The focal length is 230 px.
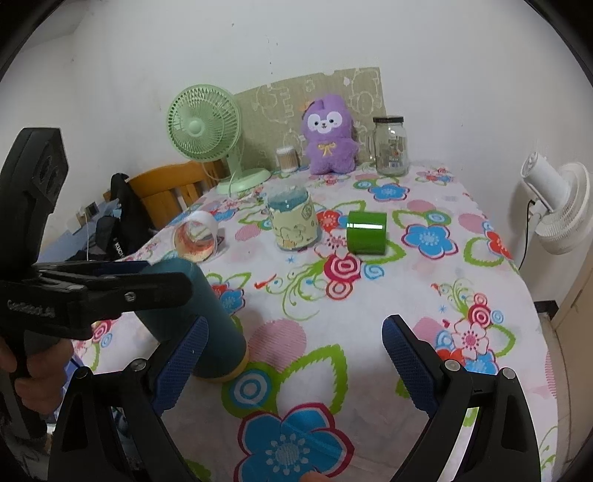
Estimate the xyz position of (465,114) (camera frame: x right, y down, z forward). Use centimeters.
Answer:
(48.1, -39.1, 41.4)

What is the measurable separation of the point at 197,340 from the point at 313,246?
0.238 metres

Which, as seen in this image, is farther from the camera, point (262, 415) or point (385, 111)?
point (385, 111)

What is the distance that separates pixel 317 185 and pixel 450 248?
0.342 metres

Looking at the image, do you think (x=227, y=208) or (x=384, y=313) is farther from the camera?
(x=227, y=208)

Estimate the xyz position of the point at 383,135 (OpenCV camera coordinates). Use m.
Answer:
(0.200, -0.265, 0.434)

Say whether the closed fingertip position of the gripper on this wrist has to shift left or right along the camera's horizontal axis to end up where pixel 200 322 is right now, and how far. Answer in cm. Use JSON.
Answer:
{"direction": "left", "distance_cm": 4.9}

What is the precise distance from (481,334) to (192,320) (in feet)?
0.761

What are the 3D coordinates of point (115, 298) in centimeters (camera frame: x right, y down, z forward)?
(-8.1, 2.0, 7.8)

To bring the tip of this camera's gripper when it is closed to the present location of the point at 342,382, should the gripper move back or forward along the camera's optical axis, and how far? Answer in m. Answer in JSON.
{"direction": "forward", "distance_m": 0.029}

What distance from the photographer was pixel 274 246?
34.1 centimetres

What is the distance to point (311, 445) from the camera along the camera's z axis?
0.120 meters

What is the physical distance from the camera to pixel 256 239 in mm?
368

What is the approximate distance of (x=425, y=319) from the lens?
183 millimetres

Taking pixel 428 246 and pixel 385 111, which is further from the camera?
pixel 385 111

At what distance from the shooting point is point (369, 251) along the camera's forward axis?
0.269 m

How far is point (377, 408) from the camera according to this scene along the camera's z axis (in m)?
0.133

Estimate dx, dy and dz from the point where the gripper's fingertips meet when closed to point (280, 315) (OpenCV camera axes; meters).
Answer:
(-0.015, 0.028, 0.102)

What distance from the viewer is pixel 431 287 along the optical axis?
21.1 cm

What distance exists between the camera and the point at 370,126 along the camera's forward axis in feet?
1.795

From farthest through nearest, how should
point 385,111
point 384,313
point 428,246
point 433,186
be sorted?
1. point 385,111
2. point 433,186
3. point 428,246
4. point 384,313

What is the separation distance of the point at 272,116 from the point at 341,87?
23.0 centimetres

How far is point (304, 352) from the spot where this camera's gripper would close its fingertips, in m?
0.080

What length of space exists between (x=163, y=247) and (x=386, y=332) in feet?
1.553

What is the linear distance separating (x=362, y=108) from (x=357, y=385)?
0.643m

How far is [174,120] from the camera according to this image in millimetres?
471

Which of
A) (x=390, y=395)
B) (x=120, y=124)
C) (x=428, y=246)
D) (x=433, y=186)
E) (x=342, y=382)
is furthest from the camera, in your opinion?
(x=120, y=124)
